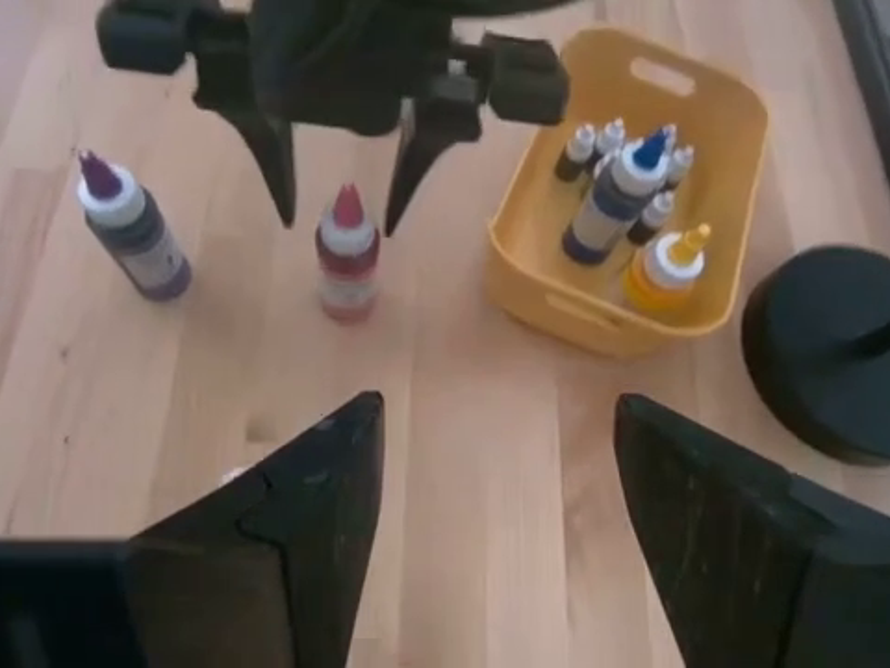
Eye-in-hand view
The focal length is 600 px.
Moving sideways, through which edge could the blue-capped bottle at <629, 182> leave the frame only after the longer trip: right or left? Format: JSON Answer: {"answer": "left"}
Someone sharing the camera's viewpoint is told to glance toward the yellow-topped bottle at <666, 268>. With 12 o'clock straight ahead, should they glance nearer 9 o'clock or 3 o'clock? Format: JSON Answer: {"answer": "3 o'clock"}
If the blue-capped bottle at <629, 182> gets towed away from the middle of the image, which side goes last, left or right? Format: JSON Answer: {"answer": "left"}
